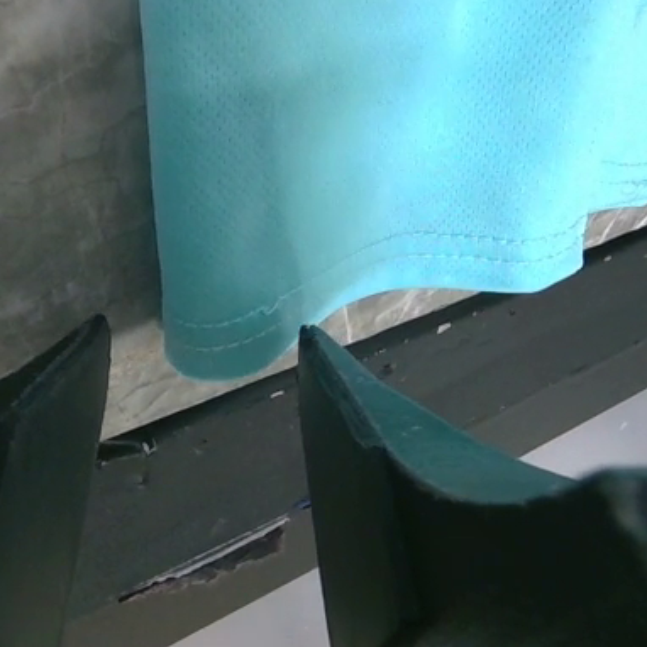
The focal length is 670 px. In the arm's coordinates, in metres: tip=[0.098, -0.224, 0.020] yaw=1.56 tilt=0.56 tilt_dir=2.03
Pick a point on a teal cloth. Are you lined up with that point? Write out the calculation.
Teal cloth: pixel (424, 55)
Where the gripper would land: (201, 337)
Error right in the image ≈ 0.054 m
Error up in the image ≈ 0.055 m
Image right, in the arm's axes = (cos(yaw), sin(yaw)) = (cos(1.56), sin(1.56)) = (0.011, 1.000)
Image up, in the arm's axes = (-sin(yaw), cos(yaw)) = (-1.000, 0.011)
Move = error right × image right + error up × image up = 0.054 × (0.011, 1.000) + 0.055 × (-1.000, 0.011) = (-0.054, 0.055) m
Goal = tip + move = (0.098, -0.224) + (-0.054, 0.055) = (0.044, -0.169) m
Length of the move = √((-0.054)² + 0.055²) = 0.077 m
Lined up (within 0.02 m)? 0.077 ≥ 0.02, so no
